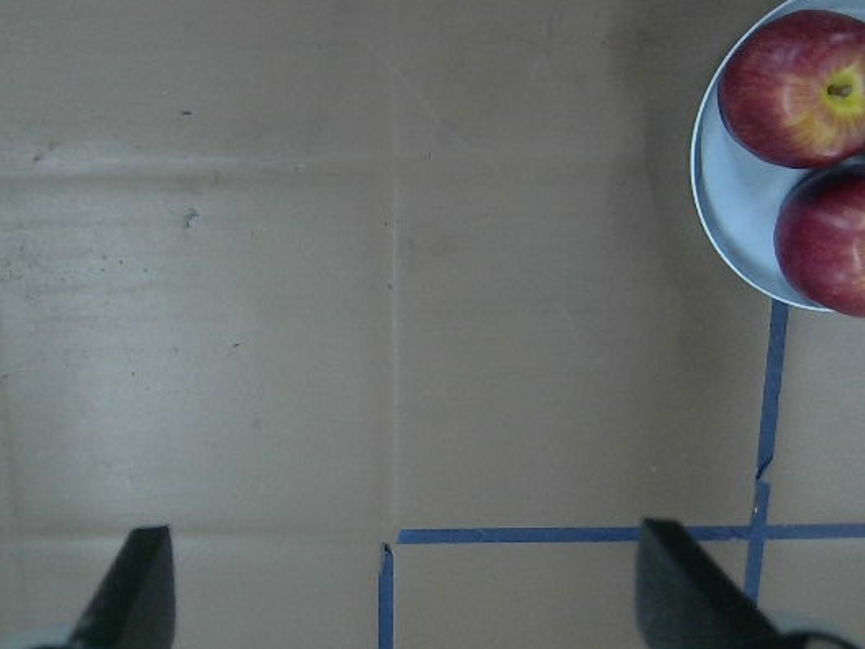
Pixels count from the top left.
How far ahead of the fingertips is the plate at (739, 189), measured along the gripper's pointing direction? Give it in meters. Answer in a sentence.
Along the tool axis, the plate at (739, 189) sits beyond the tool tip by 0.288 m.
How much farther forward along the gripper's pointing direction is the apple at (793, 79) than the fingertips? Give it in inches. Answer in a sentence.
Along where the gripper points, the separation between its tips and the apple at (793, 79) is 8.7 in.
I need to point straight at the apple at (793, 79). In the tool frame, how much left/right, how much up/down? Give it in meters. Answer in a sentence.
The in-plane displacement from the gripper axis to the apple at (793, 79) amounts to 0.203 m to the right and 0.127 m up.
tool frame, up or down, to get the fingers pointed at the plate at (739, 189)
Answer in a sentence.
In the end effector's frame, pointing straight at the plate at (739, 189) requires the gripper to move up.
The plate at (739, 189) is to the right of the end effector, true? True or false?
True
